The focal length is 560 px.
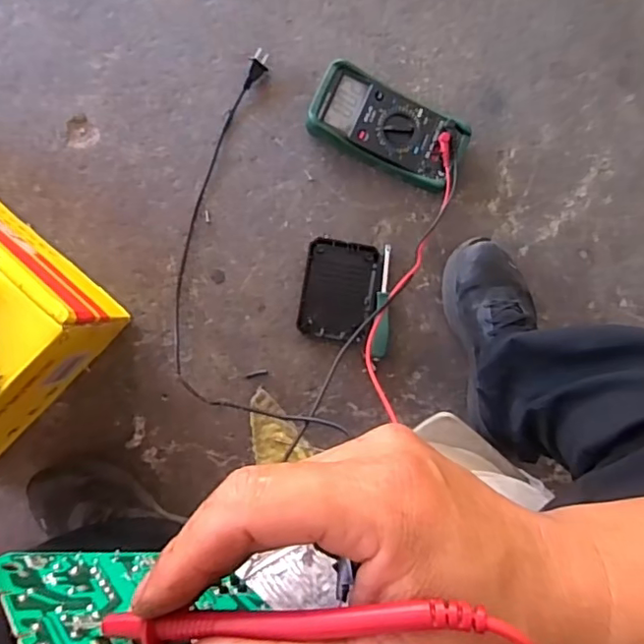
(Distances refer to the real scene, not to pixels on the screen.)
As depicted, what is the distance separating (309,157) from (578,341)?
1.337 ft

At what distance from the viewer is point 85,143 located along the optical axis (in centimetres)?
71.0

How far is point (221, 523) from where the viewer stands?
0.522ft

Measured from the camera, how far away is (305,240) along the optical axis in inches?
28.60

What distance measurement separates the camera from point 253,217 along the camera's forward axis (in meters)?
0.725

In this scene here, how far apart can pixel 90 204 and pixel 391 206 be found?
15.22 inches

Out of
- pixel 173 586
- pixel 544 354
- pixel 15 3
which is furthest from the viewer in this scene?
pixel 15 3

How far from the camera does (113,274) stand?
2.346 ft

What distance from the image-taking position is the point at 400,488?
160mm

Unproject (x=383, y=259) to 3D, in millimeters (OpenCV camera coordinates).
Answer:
(82, -83, 722)

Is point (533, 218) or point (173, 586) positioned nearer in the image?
point (173, 586)

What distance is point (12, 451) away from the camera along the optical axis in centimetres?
71.3

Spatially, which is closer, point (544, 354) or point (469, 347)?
point (544, 354)

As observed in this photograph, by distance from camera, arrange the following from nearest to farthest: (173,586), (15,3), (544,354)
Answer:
(173,586) < (544,354) < (15,3)

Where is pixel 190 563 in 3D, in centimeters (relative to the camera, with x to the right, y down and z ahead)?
(-3.7, 6.7, 16.1)

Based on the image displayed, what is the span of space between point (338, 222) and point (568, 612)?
0.600 m

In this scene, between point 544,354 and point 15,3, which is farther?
point 15,3

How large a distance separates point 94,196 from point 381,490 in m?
0.669

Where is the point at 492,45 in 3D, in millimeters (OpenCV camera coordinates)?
(232, -376, 735)

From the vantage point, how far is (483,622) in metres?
0.148

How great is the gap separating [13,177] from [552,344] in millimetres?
664

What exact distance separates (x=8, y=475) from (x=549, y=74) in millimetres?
878

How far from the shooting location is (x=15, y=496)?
725mm
